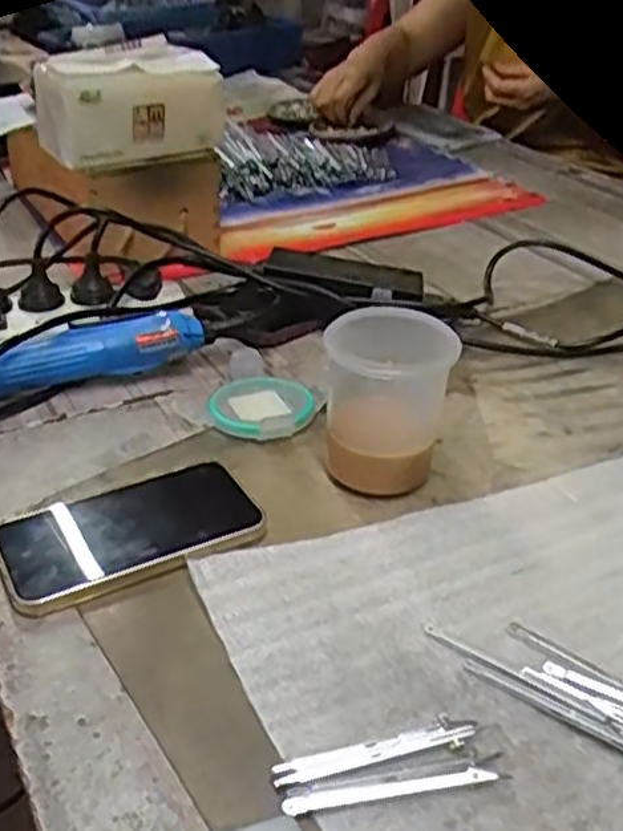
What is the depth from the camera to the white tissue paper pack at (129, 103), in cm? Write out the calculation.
Edge pixels: (35, 124), (222, 90)
Physical size across the view ≈ 16.9 cm
Apparent size = sqrt((222 - 35)^2 + (124 - 90)^2) = 190 px
Focal length ≈ 850 px
Distance = focal length * physical size / apparent size = 850 * 16.9 / 190 = 75.6 cm
